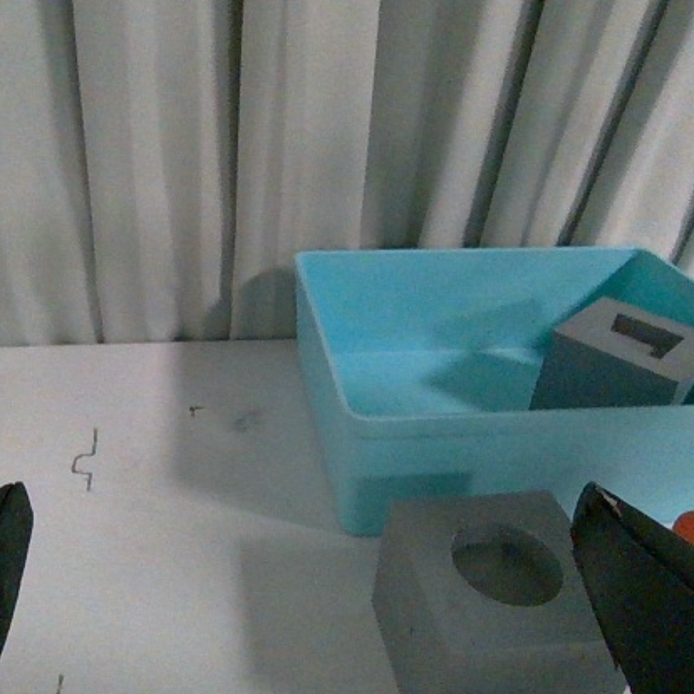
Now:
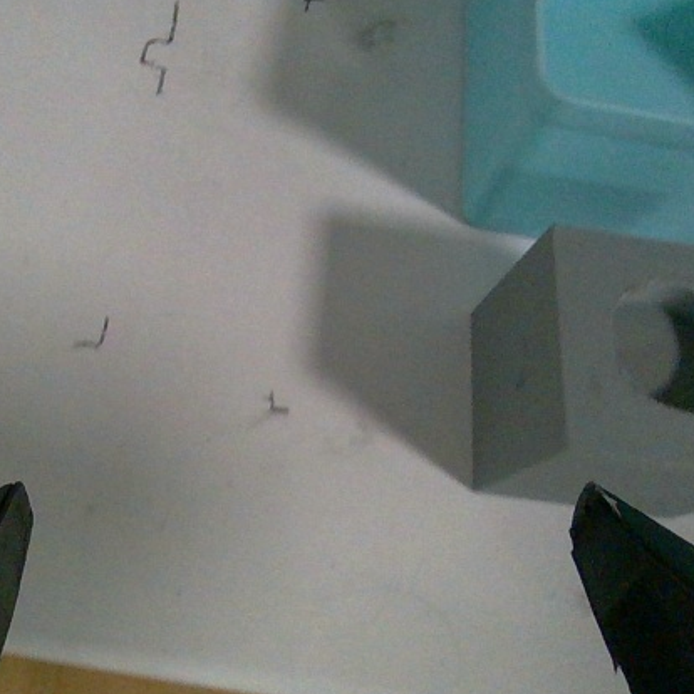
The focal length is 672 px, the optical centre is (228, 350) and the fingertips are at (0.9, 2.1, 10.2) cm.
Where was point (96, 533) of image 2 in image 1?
out of view
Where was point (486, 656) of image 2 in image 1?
out of view
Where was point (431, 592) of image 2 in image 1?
out of view
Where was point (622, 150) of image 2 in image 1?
[420, 445]
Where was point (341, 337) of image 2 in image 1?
[269, 645]
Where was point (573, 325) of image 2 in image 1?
[423, 564]
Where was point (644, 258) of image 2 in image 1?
[459, 508]
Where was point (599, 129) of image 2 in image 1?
[396, 435]
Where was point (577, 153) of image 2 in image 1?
[392, 455]
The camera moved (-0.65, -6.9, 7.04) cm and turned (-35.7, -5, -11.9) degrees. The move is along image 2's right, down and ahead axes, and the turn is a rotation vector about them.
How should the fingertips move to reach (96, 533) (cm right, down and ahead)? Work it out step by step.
Match in image 1: out of view, so can't triangulate
Depth: about 27.9 cm
Right of the camera = (x - centre x) * depth / focal length = (96 - 228) * 27.9 / 672 = -5.5 cm
Down from the camera = (y - centre y) * depth / focal length = (533 - 350) * 27.9 / 672 = 7.6 cm
From the fingertips = (right, down, depth) - fingertips = (-5.5, 7.6, 27.9) - (0.9, 2.1, 10.2) = (-6.4, 5.5, 17.7) cm
Would the fingertips close on that exact spot? no
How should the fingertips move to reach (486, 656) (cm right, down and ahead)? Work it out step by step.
Match in image 1: out of view, so can't triangulate
Depth: about 27.0 cm
Right of the camera: about 10.5 cm
Down from the camera: about 12.4 cm
From the fingertips = (right, down, depth) - fingertips = (10.5, 12.4, 27.0) - (0.9, 2.1, 10.2) = (9.6, 10.3, 16.8) cm
Would the fingertips close on that exact spot? no
